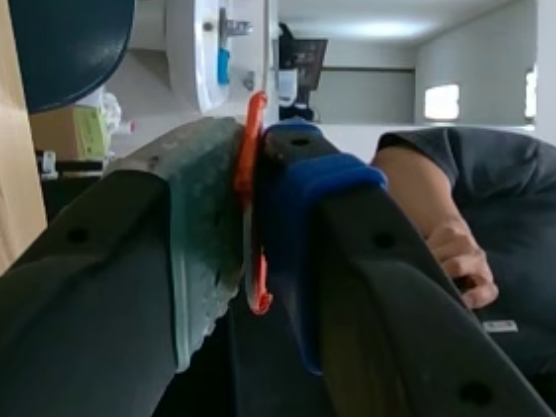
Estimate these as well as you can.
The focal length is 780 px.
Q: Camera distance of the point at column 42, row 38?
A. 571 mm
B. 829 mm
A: A
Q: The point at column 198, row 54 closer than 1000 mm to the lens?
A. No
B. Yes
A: A
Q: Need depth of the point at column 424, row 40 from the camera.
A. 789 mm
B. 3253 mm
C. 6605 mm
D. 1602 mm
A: B
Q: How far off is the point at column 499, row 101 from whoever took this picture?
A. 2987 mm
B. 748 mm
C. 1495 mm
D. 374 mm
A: A
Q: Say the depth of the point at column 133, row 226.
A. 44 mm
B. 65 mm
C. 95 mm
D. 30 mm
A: C
